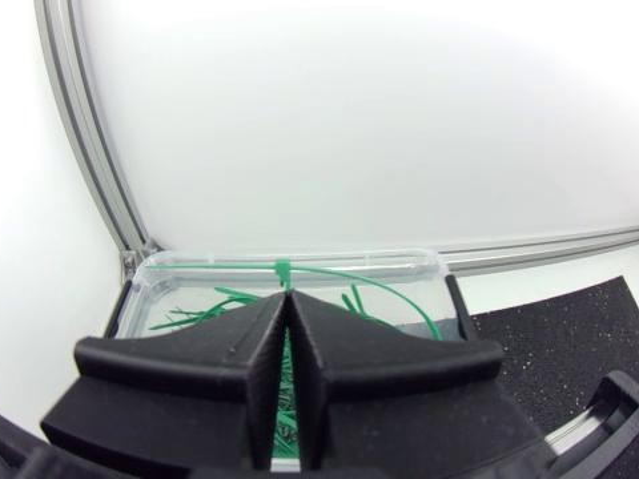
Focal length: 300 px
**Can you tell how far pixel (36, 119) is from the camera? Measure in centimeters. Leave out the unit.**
19.3

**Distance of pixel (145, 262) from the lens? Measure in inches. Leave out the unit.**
10.1

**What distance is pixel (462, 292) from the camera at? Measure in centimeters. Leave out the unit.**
44.8

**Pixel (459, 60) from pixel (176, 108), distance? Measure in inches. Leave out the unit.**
13.5

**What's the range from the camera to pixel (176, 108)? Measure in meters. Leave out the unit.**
0.304

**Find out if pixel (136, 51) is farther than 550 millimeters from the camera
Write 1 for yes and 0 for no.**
0

